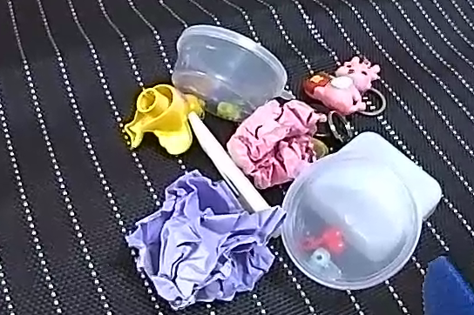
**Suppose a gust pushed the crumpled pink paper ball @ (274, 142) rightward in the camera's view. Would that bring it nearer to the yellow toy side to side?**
No

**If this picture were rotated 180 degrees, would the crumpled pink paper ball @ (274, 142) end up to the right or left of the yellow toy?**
Left

